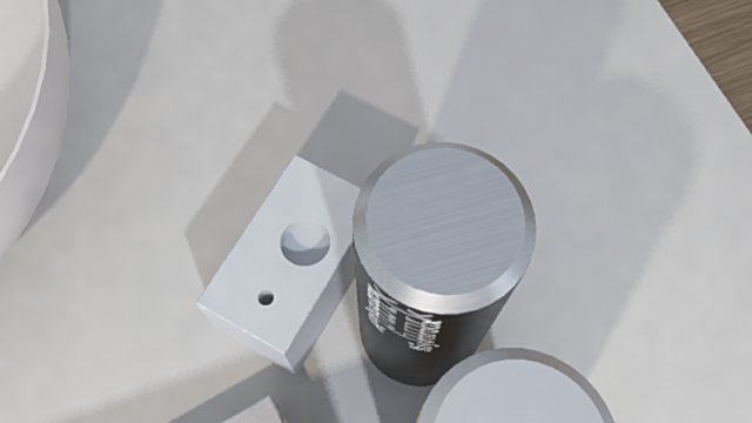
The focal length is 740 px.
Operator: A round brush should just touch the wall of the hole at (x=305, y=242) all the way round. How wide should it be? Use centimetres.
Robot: Approximately 2 cm
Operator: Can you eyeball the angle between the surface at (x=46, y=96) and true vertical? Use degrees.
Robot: Approximately 1°
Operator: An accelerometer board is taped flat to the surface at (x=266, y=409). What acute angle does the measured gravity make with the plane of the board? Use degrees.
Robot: Approximately 89°
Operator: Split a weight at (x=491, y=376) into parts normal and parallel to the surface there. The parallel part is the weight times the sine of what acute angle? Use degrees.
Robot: Approximately 0°
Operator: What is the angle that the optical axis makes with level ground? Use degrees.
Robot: Approximately 68°
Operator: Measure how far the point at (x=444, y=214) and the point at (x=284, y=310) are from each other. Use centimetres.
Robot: Approximately 10 cm
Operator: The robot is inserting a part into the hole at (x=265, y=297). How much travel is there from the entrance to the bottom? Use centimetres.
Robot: Approximately 1 cm
